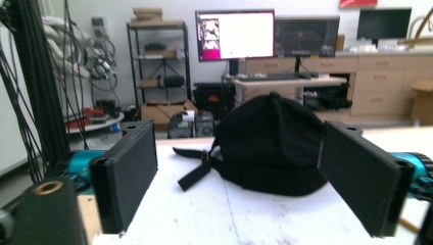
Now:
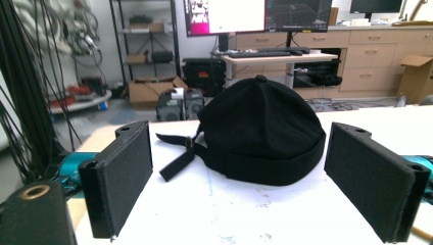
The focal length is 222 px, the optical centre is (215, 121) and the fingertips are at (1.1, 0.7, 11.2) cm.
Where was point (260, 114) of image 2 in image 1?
[274, 128]
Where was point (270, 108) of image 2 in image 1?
[284, 122]
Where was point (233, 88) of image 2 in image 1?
[248, 104]
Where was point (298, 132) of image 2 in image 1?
[311, 145]
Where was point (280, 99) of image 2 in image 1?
[293, 114]
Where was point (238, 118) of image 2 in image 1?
[253, 132]
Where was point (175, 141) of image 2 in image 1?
[191, 154]
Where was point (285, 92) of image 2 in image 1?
[297, 108]
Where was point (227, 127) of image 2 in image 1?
[242, 140]
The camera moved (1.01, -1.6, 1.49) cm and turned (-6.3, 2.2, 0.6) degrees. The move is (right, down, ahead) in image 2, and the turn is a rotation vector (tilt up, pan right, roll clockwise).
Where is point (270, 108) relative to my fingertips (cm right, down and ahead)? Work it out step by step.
Same point in image 1: (284, 122)
Lens distortion: small
Without the rotation = (284, 122) rotated by (6.3, -2.2, -0.6) degrees = (275, 97)
Parallax in y = 97 - 108 = -11 px
Pixels from centre = 97 - 121 = -24 px
Depth = (focal length * move down - pixels from centre * move ahead) / parallax = (222 * (-1.6) - (-24) * 1.49) / (-11) = (-355.2 - (-35.76)) / (-11) = -319.44 / (-11) = 29.0 cm
Right of the camera = (x - centre x) * depth / focal length = (270 - 215) * 29.0 / 222 = 7.2 cm
Down from the camera = (y - centre y) * depth / focal length = (108 - 121) * 29.0 / 222 = -1.7 cm
Offset = (right, down, depth) - fingertips = (7.2, -1.7, 29.0) - (1.1, 0.7, 11.2) = (6.1, -2.4, 17.8) cm
Is that point where the fingertips would close? no
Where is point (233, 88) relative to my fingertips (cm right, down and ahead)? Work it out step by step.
Same point in image 1: (248, 104)
Lens distortion: small
Without the rotation = (248, 104) rotated by (6.3, -2.2, -0.6) degrees = (239, 79)
Parallax in y = 79 - 88 = -9 px, too small to triangulate
Depth by eye ~ 32.5 cm
Right of the camera = (x - centre x) * depth / focal length = (233 - 215) * 32.5 / 222 = 2.6 cm
Down from the camera = (y - centre y) * depth / focal length = (88 - 121) * 32.5 / 222 = -4.8 cm
Offset = (right, down, depth) - fingertips = (2.6, -4.8, 32.5) - (1.1, 0.7, 11.2) = (1.5, -5.5, 21.3) cm
Is that point where the fingertips would close? no
